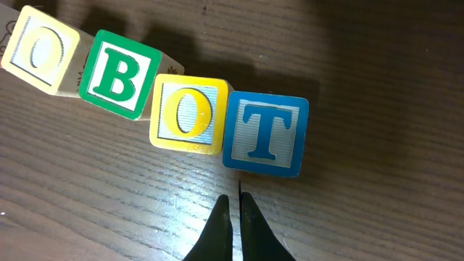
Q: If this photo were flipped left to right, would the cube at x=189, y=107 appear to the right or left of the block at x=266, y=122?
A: right
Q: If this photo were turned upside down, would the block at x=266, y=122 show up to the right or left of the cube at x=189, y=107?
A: left
